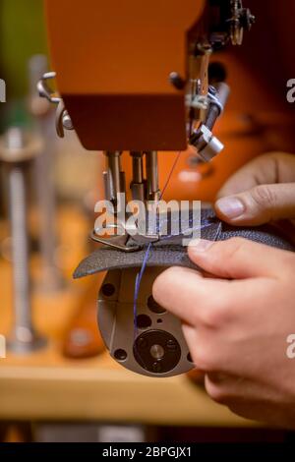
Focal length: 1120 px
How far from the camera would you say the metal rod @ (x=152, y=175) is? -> approximately 63.7 cm
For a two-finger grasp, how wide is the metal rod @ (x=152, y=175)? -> approximately 0.6 cm
